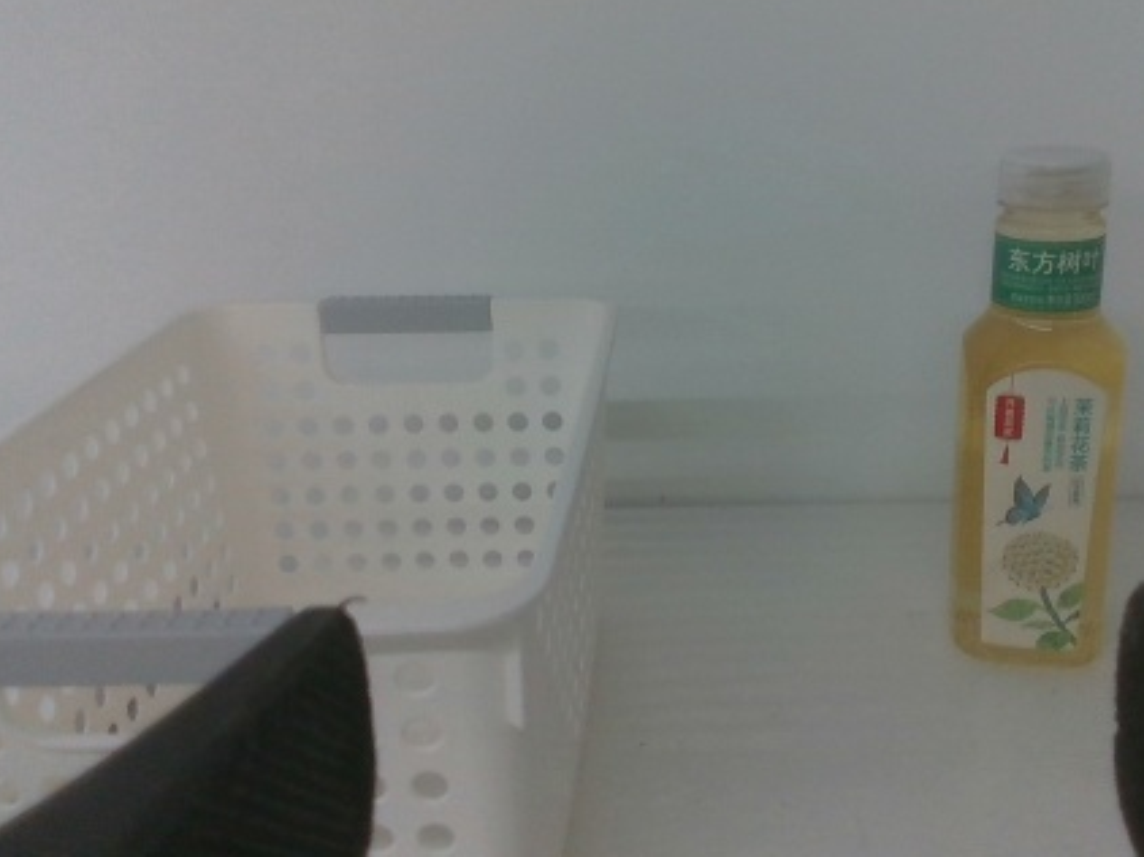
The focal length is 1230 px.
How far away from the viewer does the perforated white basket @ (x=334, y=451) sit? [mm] I'd estimate 528 millimetres.
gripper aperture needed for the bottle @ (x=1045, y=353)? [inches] 2.4 inches
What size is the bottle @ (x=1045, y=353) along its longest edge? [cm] around 20.7 centimetres
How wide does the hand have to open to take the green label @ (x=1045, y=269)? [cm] My estimate is 2.6 centimetres.
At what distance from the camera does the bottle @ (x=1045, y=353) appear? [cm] I'd estimate 46.8 centimetres.
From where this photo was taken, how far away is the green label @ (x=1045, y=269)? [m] The depth is 0.465 metres.
